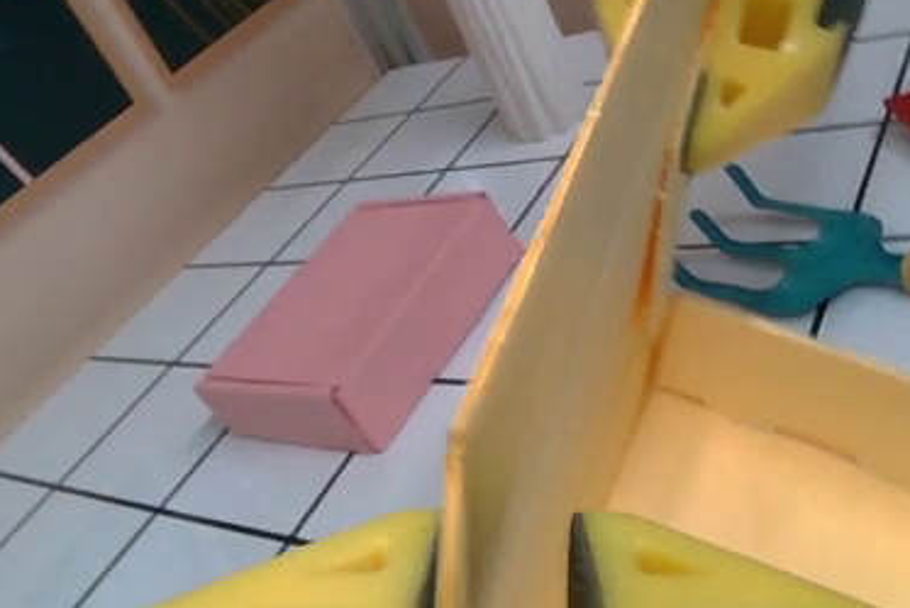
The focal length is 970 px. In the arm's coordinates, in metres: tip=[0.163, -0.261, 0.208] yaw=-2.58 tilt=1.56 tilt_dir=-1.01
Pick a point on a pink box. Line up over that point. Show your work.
Pink box: at (340, 357)
Spot straight below the gripper: (514, 557)
Gap right in the picture ≈ -0.150 m
Gap up in the picture ≈ 0.301 m
Picture right, in the arm's axes = (cos(yaw), sin(yaw)) = (cos(-2.58), sin(-2.58)) = (-0.846, -0.533)
Picture up, in the arm's axes = (-sin(yaw), cos(yaw)) = (0.533, -0.846)
Move = gap right · picture right + gap up · picture up = -0.150 · (-0.846, -0.533) + 0.301 · (0.533, -0.846) = (0.287, -0.175) m
Goal = tip + move = (0.163, -0.261) + (0.287, -0.175) = (0.450, -0.436) m
Distance to move = √(0.287² + (-0.175)²) = 0.336 m
Lined up before the move (within 0.02 m)? 0.336 ≥ 0.02, so no
